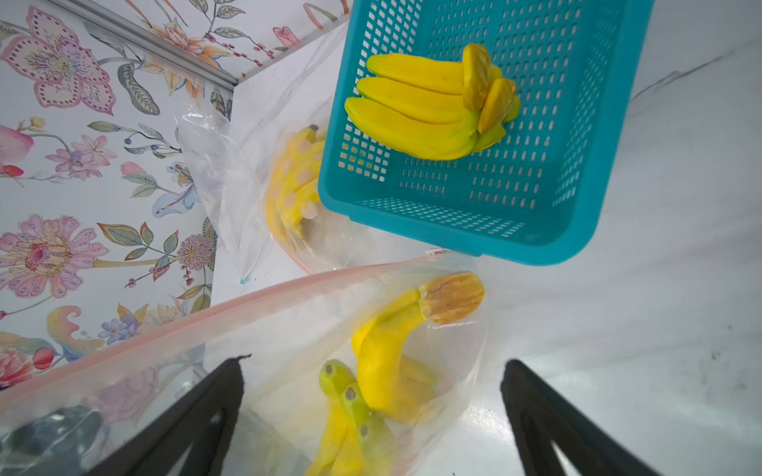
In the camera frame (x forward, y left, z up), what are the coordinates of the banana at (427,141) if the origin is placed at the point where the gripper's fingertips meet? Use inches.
(7.0, -2.2, 5.3)
